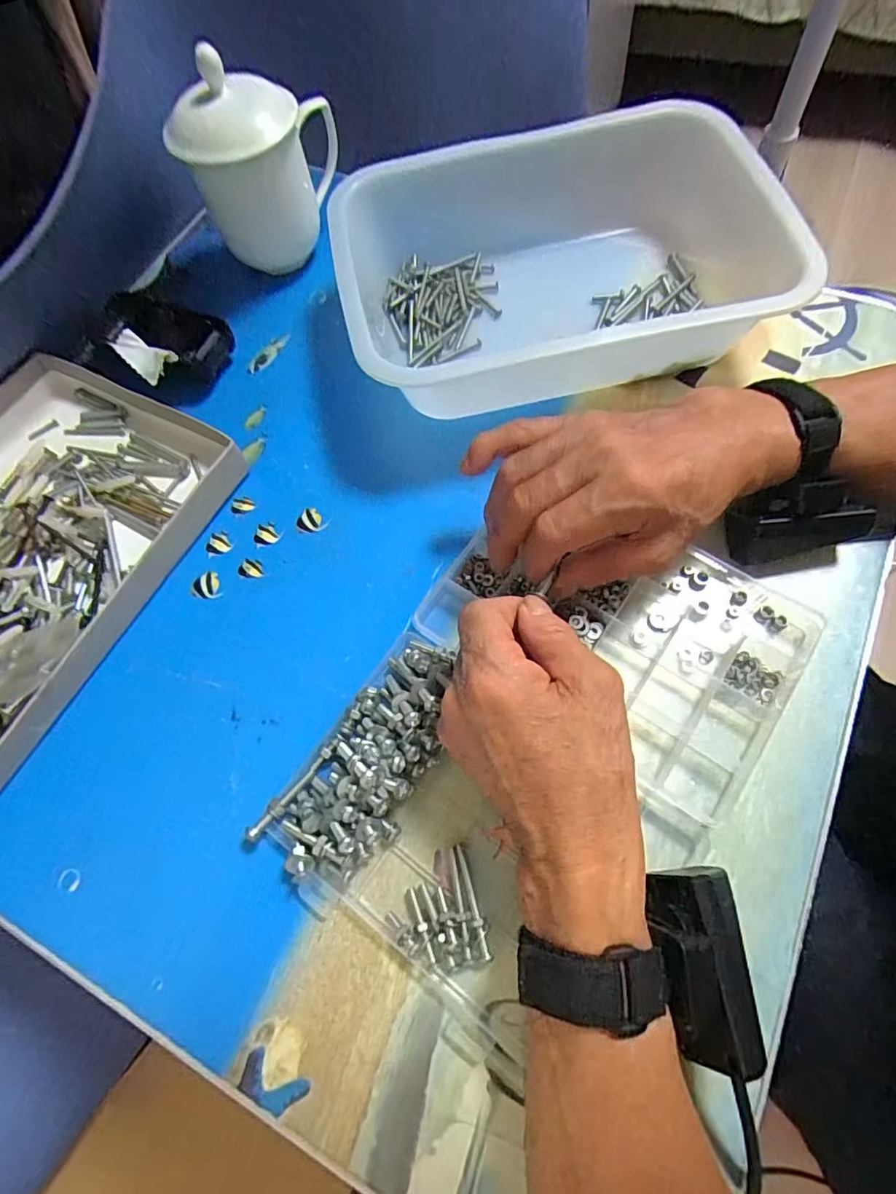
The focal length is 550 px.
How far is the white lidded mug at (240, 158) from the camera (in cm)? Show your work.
Endpoints: (322, 96), (253, 269)
Physical size ≈ 14.3 cm
Apparent size = √((322 − 253)² + (269 − 96)²) = 186 px
Depth = focal length × physical size / apparent size = 550 × 14.3 / 186 = 42.3 cm
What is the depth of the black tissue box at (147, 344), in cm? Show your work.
Endpoints: (96, 325), (229, 365)
Physical size ≈ 10.4 cm
Apparent size = √((229 − 96)² + (365 − 325)²) = 139 px
Depth = focal length × physical size / apparent size = 550 × 10.4 / 139 = 41.2 cm
